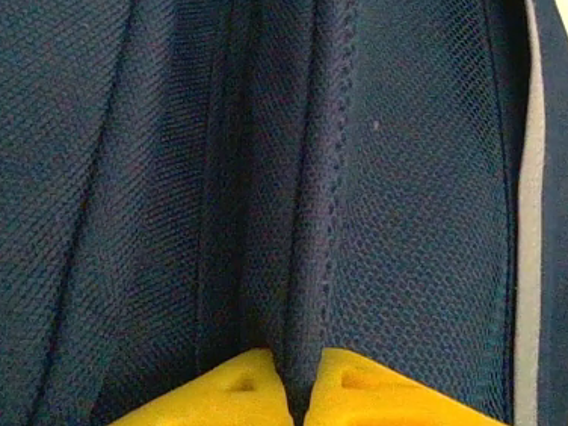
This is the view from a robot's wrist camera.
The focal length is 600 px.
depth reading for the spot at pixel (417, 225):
0.11 m
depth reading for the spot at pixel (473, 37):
0.12 m
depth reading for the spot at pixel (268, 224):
0.09 m
